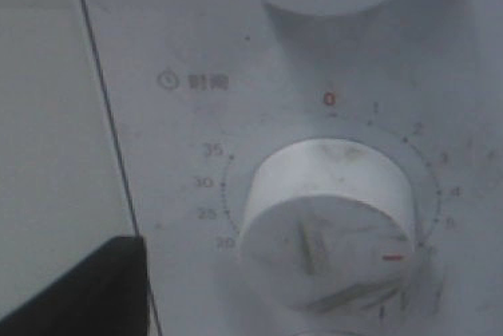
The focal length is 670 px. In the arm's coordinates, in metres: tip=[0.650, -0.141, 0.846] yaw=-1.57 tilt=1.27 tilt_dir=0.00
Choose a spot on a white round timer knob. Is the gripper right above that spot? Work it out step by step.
White round timer knob: at (325, 216)
Spot straight below the gripper: below the picture
Gap right in the picture ~ -0.001 m
Gap up in the picture ~ 0.015 m
Picture right, in the arm's axes = (cos(yaw), sin(yaw)) = (cos(-1.57), sin(-1.57)) = (0.001, -1.000)
Picture up, in the arm's axes = (-sin(yaw), cos(yaw)) = (1.000, 0.001)
Move = gap right * picture right + gap up * picture up = -0.001 * (0.001, -1.000) + 0.015 * (1.000, 0.001) = (0.015, 0.001) m
Target = tip + move = (0.650, -0.141) + (0.015, 0.001) = (0.665, -0.140) m
Distance to move = sqrt(0.015**2 + 0.001**2) = 0.015 m
Lined up (within 0.02 m)? 0.015 < 0.02, so yes
